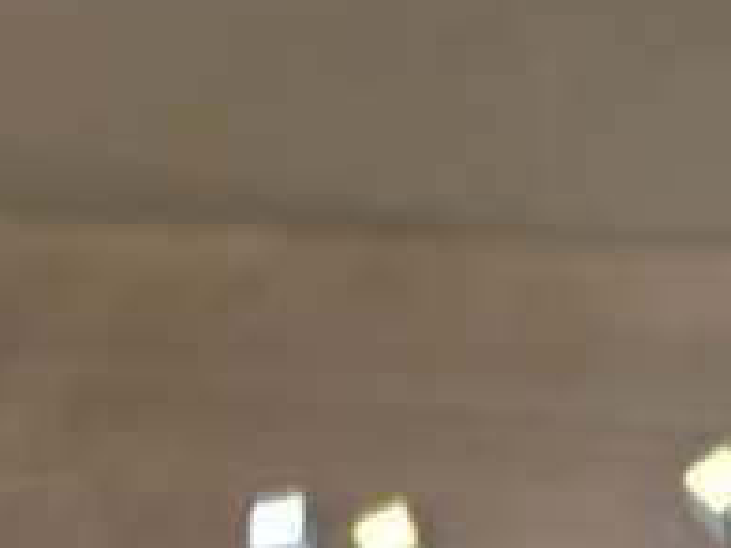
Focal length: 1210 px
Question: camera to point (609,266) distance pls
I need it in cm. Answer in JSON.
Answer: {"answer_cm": 80.3}

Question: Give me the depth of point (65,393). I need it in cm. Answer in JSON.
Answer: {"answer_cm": 88.2}

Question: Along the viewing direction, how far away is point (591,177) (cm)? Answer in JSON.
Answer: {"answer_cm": 80.7}

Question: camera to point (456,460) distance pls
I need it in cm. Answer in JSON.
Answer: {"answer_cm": 72.1}

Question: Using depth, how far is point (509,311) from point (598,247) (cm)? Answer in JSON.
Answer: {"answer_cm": 7.9}

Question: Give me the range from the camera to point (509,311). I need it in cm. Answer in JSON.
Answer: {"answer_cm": 80.2}

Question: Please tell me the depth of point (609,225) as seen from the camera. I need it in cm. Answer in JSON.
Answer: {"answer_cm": 82.9}

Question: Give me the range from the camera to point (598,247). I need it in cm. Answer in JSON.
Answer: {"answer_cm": 82.2}

